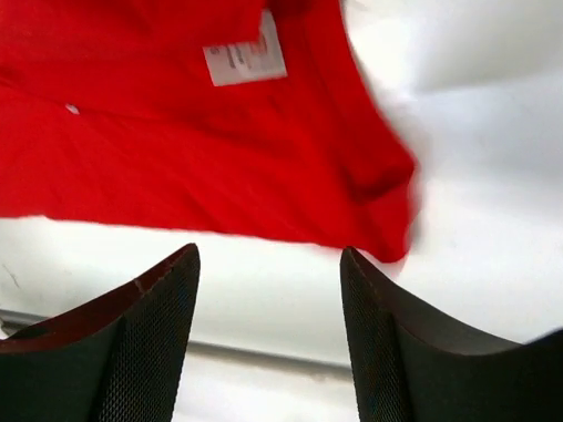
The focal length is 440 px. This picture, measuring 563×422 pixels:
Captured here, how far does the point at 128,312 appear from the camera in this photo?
3.45 inches

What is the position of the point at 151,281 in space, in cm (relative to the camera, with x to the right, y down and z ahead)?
(-3.2, 1.7, 10.7)

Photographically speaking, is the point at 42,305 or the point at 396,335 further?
the point at 42,305

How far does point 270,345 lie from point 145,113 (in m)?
0.212

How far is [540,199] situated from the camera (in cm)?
17.8

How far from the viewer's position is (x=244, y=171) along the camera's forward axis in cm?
22.9

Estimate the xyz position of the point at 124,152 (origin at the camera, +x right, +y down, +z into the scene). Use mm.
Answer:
(-93, -35, 258)

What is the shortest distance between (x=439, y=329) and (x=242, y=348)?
12.58 inches

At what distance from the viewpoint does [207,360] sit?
401 mm

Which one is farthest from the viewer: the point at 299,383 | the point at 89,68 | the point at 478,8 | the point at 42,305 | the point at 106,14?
the point at 42,305

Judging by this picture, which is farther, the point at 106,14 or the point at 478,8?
the point at 106,14

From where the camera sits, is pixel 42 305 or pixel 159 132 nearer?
pixel 159 132

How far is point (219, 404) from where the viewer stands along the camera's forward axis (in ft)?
1.526

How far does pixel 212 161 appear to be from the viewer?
0.764 feet

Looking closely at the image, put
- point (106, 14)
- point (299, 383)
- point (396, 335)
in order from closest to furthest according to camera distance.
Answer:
point (396, 335) → point (106, 14) → point (299, 383)

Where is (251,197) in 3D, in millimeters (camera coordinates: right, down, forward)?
(-17, -7, 239)

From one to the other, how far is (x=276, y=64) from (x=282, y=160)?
0.174 ft

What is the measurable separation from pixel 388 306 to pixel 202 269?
24.2cm

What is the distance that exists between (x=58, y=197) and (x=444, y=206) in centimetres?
27.4

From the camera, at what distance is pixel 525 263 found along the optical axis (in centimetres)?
20.2

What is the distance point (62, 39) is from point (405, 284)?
204mm

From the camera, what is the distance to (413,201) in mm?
203

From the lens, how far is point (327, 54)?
0.170 metres
